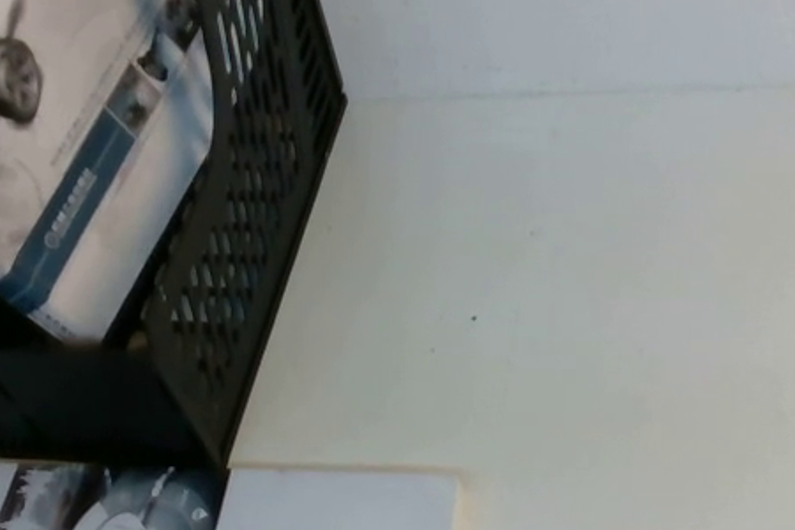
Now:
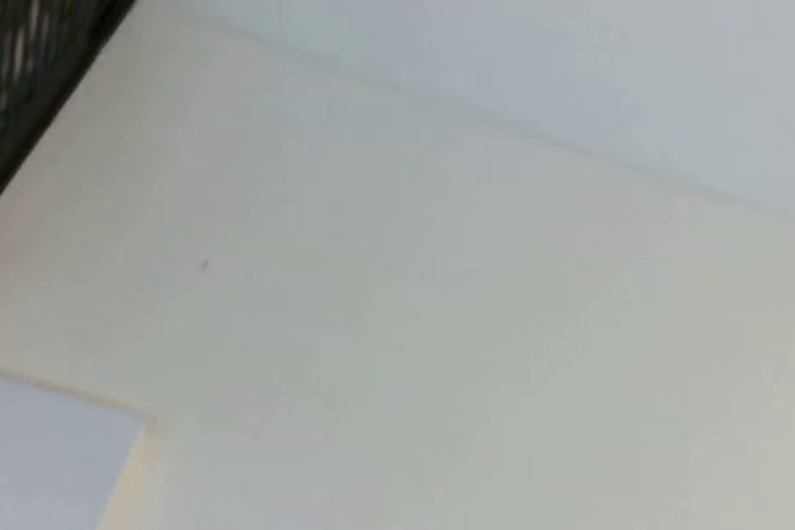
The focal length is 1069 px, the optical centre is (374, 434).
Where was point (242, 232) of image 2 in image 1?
[493, 276]
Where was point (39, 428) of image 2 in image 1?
[363, 509]
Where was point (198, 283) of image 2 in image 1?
[465, 336]
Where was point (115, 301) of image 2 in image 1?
[397, 375]
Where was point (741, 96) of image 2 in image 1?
out of view
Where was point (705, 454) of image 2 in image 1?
out of view
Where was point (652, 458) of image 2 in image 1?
out of view
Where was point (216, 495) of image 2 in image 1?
[536, 529]
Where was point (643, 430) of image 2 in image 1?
out of view
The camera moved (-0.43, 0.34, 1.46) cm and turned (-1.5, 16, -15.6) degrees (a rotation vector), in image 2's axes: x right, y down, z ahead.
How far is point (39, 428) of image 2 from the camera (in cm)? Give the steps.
Same point in image 1: (363, 509)
Lens distortion: small
Corrected for the turn = (363, 509) rotated by (1.5, -16, 15.6) degrees = (42, 436)
Parallax in y = 436 − 428 = 8 px, too small to triangulate
Depth by eye ≈ 43.2 cm
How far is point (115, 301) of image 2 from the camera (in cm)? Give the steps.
Same point in image 1: (397, 375)
Lens distortion: small
Corrected for the turn = (397, 375) rotated by (1.5, -16, 15.6) degrees = (116, 312)
Parallax in y = 312 − 301 = 11 px
Pixels from centre = 312 − 434 = -122 px
Depth = (focal length × move down − pixels from centre × move ahead) / parallax = (1069 × 0.34 − (-122) × 1.46) / 11 = (363.46 − (-178.12)) / 11 = 541.58 / 11 = 49.2 cm
